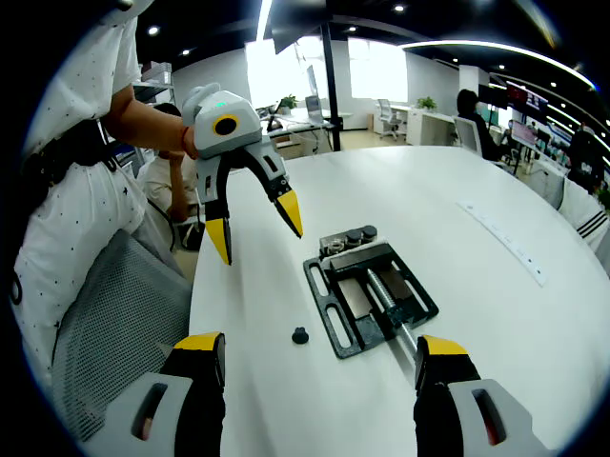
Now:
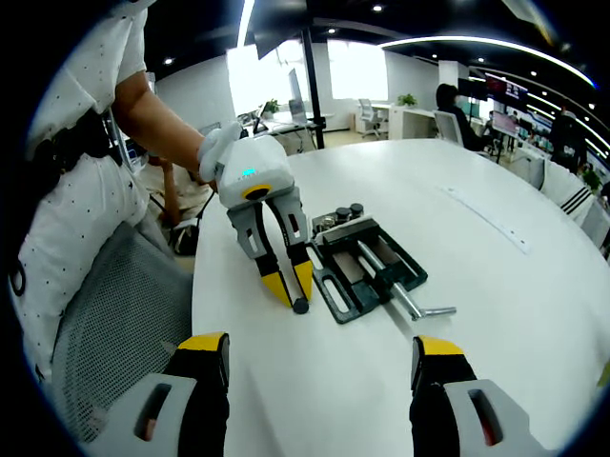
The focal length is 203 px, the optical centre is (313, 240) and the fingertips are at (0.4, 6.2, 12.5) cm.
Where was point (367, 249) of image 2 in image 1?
[377, 281]
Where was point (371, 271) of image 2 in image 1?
[379, 304]
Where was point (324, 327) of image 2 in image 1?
[324, 360]
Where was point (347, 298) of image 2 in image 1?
[350, 332]
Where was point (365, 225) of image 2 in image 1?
[378, 251]
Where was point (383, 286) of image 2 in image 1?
[390, 325]
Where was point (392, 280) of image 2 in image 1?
[400, 321]
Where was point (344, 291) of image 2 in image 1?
[348, 324]
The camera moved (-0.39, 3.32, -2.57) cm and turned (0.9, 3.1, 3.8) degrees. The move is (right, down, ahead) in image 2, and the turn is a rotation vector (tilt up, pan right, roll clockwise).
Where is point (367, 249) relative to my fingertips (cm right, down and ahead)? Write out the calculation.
Same point in image 1: (377, 281)
Lens distortion: small
Corrected for the turn = (377, 281) rotated by (-0.9, -3.1, -3.8) degrees = (368, 280)
Disparity in y = 280 − 249 = 31 px
Pixels from centre = 280 − 240 = 40 px
Depth = (focal length × move down − pixels from centre × move ahead) ÷ disparity = (203 × 3.32 − 40 × (-2.57)) ÷ 31 = (673.96 − (-102.8)) ÷ 31 = 776.76 ÷ 31 = 25.1 cm
Right of the camera ≈ 6.8 cm
Down from the camera ≈ 1.3 cm
From the fingertips = (right, down, depth) − fingertips = (6.8, 1.3, 25.1) − (0.4, 6.2, 12.5) = (6.4, -4.9, 12.6) cm
Between the fingers? no
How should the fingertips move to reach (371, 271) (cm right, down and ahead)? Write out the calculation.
Same point in image 1: (379, 304)
Lens distortion: too large to triangulate
Depth by eye ≈ 24.3 cm
Right of the camera ≈ 7.2 cm
Down from the camera ≈ 4.0 cm
From the fingertips = (right, down, depth) − fingertips = (7.2, 4.0, 24.3) − (0.4, 6.2, 12.5) = (6.8, -2.2, 11.8) cm
Between the fingers? no
